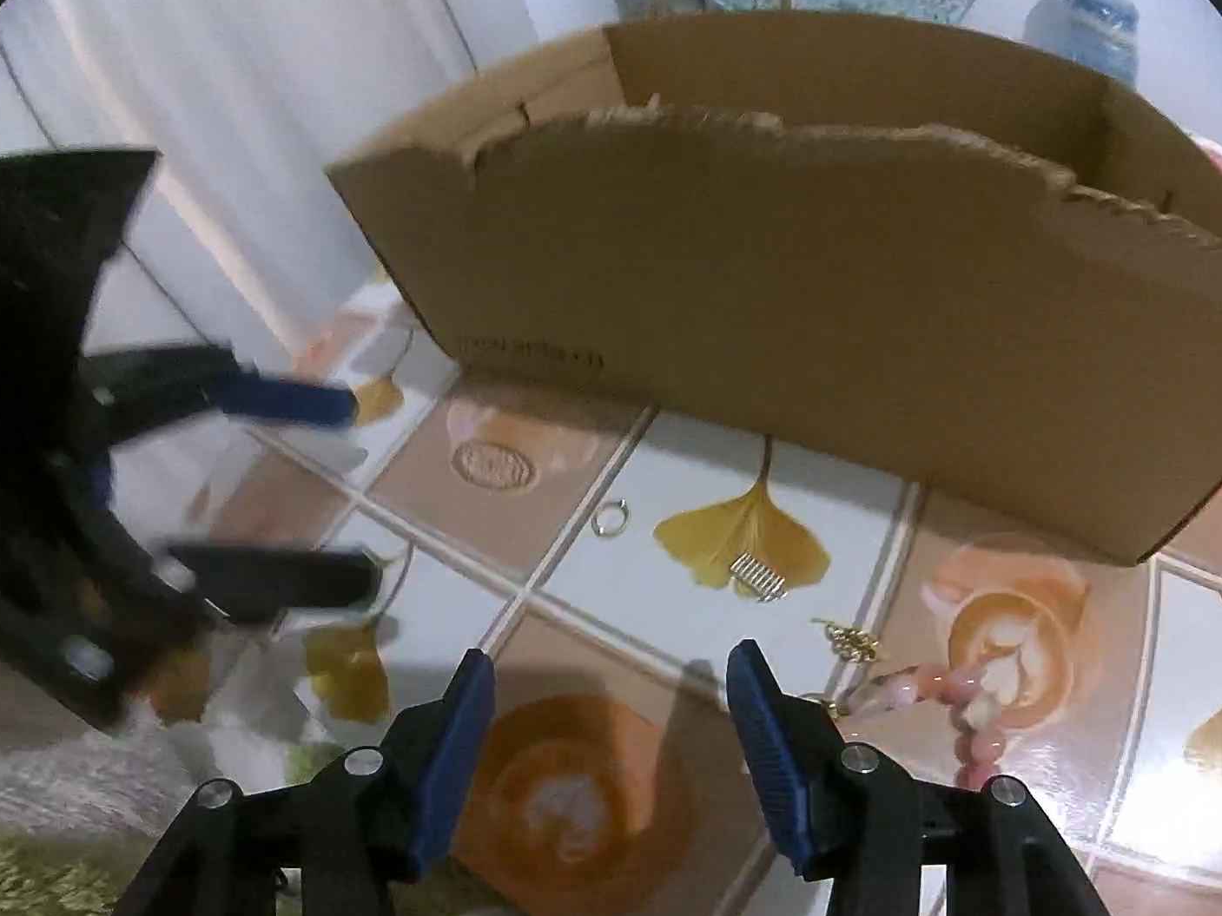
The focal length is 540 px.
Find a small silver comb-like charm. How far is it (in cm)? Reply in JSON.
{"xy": [754, 575], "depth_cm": 14.7}
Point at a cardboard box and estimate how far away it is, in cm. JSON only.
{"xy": [933, 253], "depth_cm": 8.1}
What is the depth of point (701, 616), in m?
0.15
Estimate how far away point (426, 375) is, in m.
0.24
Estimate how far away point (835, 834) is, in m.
0.06
